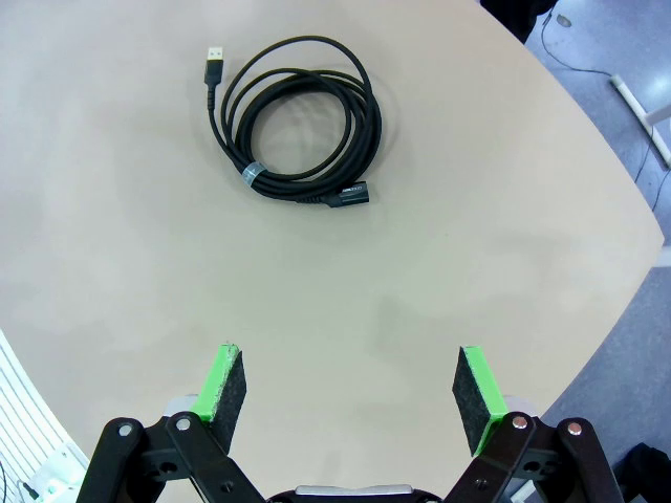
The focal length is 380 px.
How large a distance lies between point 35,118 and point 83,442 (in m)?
0.34

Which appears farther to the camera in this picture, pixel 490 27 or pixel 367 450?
pixel 490 27

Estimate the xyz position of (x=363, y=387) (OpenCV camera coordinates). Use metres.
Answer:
(0.022, 0.102, 0.292)

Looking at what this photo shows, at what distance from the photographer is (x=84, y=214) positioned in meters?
0.29

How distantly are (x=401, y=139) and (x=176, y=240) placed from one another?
203 millimetres

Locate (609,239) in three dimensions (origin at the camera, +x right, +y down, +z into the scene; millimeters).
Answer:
(267, -20, 304)

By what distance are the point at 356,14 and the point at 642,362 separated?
1691mm

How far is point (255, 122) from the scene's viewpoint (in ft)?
0.98

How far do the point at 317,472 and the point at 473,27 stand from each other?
0.44 metres

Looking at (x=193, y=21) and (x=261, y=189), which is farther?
(x=193, y=21)

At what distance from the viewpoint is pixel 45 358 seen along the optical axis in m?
0.28

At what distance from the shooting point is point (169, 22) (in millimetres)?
303

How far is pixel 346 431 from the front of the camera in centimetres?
28.9

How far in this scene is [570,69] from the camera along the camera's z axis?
125.0 cm

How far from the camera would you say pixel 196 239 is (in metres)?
0.29

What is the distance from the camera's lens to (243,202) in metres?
0.30

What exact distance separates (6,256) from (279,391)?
316 mm

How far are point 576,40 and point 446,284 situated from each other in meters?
1.71

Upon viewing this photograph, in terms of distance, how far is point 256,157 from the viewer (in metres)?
0.30

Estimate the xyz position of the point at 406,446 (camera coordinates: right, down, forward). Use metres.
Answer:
(0.059, 0.158, 0.290)

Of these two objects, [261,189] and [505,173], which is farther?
[505,173]
